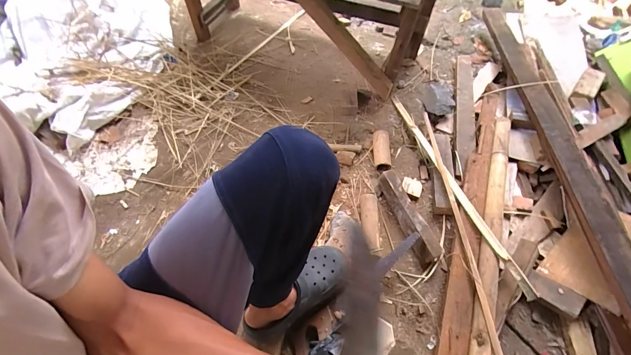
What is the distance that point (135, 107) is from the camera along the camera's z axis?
111.9 centimetres

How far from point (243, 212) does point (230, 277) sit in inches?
3.03

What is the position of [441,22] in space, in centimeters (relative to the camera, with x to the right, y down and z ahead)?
(63.5, -78.4, 155.9)

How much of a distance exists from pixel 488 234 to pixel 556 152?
0.322 meters

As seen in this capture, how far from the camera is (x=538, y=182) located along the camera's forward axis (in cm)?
96.4

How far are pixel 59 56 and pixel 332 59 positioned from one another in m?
1.077

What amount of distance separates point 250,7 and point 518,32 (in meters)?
1.276

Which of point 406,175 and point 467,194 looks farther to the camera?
point 406,175

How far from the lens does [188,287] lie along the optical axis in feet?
1.195

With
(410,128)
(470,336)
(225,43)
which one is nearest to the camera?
(470,336)

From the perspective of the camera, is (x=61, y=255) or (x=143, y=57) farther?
(x=143, y=57)

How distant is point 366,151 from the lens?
1.059 m

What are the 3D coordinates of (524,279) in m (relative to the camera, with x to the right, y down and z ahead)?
(0.479, 0.234, 0.706)

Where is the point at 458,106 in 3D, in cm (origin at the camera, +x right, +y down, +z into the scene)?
(52.1, -25.8, 112.5)

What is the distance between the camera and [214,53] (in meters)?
1.340

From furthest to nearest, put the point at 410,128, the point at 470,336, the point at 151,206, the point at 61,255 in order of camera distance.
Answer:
1. the point at 410,128
2. the point at 151,206
3. the point at 470,336
4. the point at 61,255

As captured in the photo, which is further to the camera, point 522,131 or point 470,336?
point 522,131

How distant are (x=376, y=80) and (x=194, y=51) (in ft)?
2.500

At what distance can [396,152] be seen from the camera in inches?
42.05

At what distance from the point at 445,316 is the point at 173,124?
103.8 centimetres

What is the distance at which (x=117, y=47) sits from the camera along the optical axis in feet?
4.046

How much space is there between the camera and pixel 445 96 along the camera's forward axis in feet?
3.732

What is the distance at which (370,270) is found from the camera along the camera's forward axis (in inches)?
8.74
